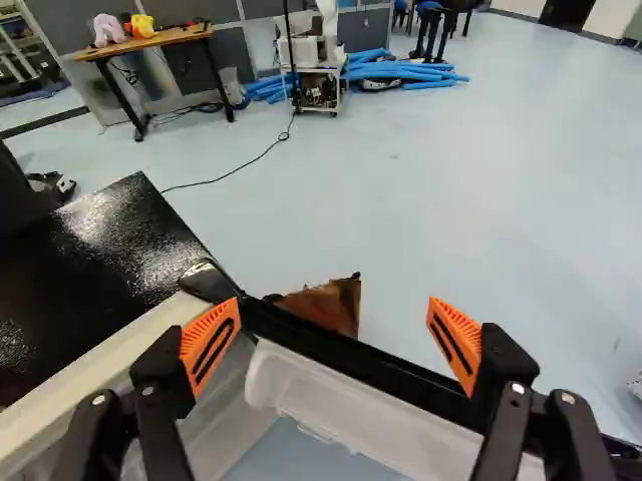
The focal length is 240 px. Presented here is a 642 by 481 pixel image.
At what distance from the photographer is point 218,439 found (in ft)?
2.29

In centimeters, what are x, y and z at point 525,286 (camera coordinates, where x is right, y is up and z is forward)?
(96.7, -17.5, 118.4)

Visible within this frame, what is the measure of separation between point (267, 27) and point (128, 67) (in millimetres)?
1411

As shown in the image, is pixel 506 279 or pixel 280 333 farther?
pixel 506 279

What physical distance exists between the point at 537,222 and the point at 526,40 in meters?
4.78

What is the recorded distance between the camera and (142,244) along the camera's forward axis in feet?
1.22

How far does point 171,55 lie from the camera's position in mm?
2280

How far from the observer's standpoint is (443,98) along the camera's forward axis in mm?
2578

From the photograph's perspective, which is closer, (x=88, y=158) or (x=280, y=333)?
(x=280, y=333)

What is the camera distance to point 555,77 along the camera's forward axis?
9.497ft

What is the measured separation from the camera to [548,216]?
1.46 m

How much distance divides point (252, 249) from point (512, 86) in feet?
11.32

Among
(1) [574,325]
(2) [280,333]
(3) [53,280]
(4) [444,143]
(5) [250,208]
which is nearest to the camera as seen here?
(2) [280,333]

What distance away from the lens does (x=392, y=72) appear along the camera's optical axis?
105.64 inches

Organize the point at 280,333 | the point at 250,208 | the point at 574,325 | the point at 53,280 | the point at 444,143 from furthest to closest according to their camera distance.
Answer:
the point at 444,143 → the point at 250,208 → the point at 574,325 → the point at 53,280 → the point at 280,333

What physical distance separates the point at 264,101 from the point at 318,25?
94.7 cm

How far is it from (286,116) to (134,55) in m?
1.50

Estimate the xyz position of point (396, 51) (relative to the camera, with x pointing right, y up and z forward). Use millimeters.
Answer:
(985, 2969, 3528)

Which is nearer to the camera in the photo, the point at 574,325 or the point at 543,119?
the point at 574,325

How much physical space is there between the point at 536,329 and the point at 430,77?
286.6cm

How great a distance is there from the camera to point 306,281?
127.1 centimetres

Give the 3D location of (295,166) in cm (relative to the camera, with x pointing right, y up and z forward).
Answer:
(-27.9, 67.1, 191.5)

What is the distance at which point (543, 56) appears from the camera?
3433mm
